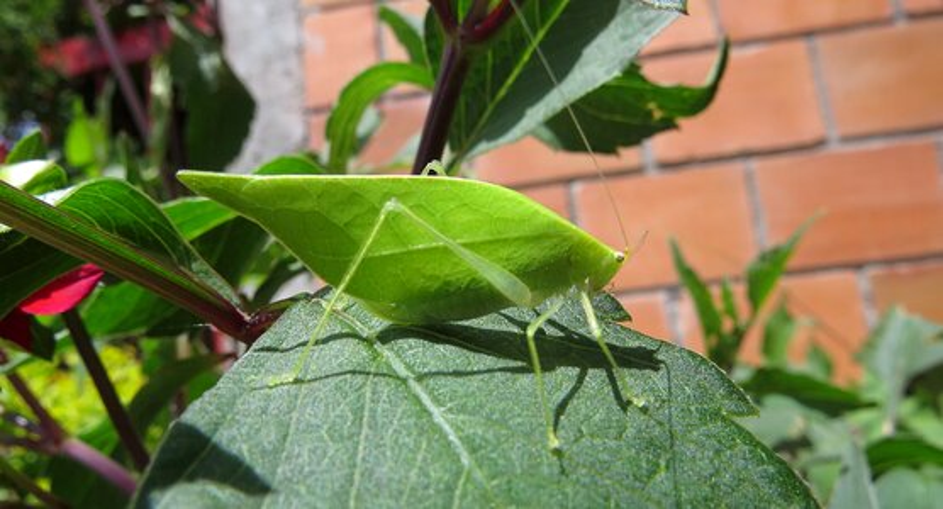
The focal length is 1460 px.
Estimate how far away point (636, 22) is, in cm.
17.1
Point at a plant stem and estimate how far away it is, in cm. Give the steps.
Position in the image: (106, 391)
Edges: (66, 311), (143, 470)
Size in pixels = sqrt((143 - 66)^2 + (470 - 311)^2) = 177 px
Real size: about 2.1 cm
Distance = focal length * real size / size in pixels = 1460 * 2.1 / 177 = 17.3 cm
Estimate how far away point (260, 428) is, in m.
0.129
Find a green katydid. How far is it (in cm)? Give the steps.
Position in the image: (423, 246)
Edges: (178, 175), (606, 284)
Size in pixels = sqrt((606 - 178)^2 + (284 - 175)^2) = 442 px
Real size: about 5.0 cm
Distance = focal length * real size / size in pixels = 1460 * 5.0 / 442 = 16.5 cm
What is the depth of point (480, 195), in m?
0.165
